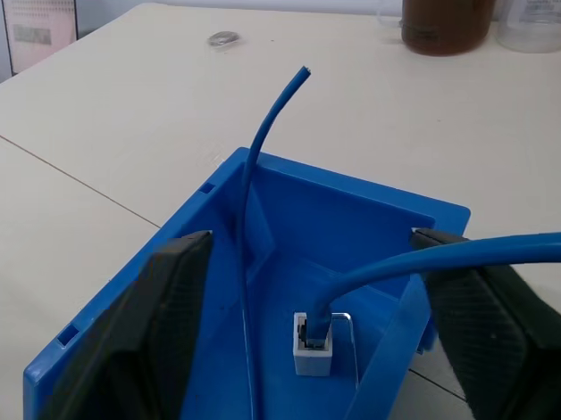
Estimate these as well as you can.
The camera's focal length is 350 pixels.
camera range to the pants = Not found
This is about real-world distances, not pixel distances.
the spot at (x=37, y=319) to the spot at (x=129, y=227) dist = 10.1 cm
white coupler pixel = (x=313, y=346)
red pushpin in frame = False
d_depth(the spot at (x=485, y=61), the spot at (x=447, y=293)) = 31.6 cm
